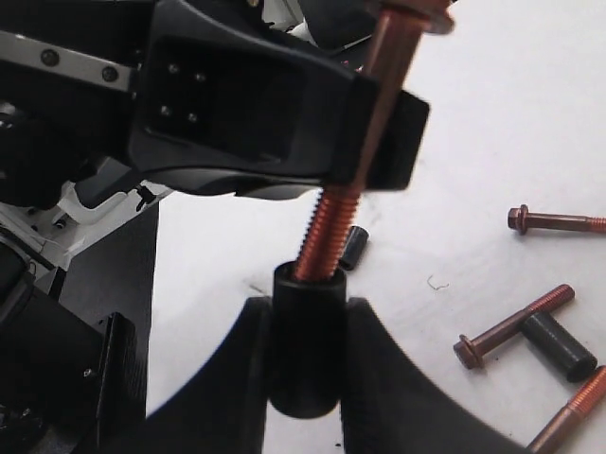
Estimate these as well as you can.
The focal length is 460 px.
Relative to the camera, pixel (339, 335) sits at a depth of 10.8 cm.
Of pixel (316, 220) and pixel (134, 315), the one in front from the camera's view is pixel (316, 220).
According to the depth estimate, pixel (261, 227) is 48.4 cm from the camera.
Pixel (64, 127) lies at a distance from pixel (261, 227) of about 35.6 cm.
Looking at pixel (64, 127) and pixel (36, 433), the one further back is pixel (36, 433).
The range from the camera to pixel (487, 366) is 26.3 cm.
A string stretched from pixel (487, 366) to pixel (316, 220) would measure 20.6 cm.
